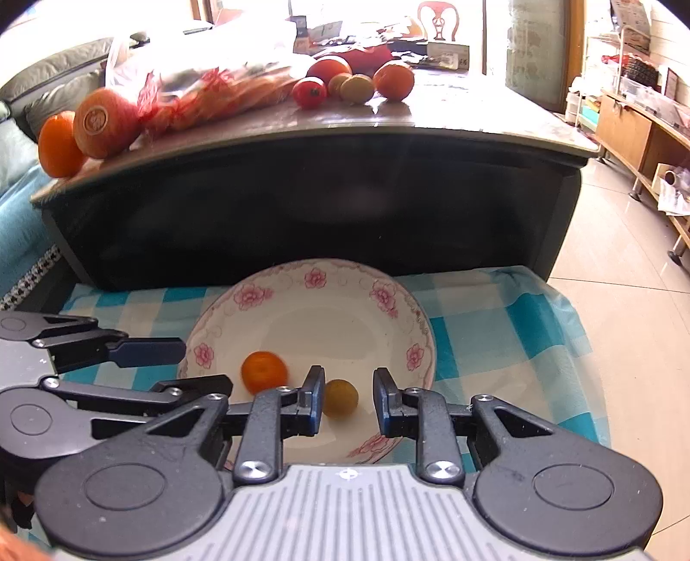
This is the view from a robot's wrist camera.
**Which of pixel <561, 420> and pixel <242, 198> is the camera farther from?**
Pixel <242, 198>

**At what distance from the camera does pixel <504, 314> appear in cm?**
About 24.7 centimeters

**Along the viewing direction, how far away is pixel <249, 94> in cm?**
About 24.7 centimeters

**If you measured straight from pixel <279, 539> to pixel <242, 198> with a ruler, what would you get in cm?**
About 25.2 centimeters

**Depth of pixel <152, 75> from the viewer in cm?**
About 21.4 centimeters

**What's the camera depth reading for pixel <301, 129> in cm?**
About 19.5 centimeters

**how far pixel <561, 420> from pixel <504, 314>
[cm]**
About 10.3 centimeters

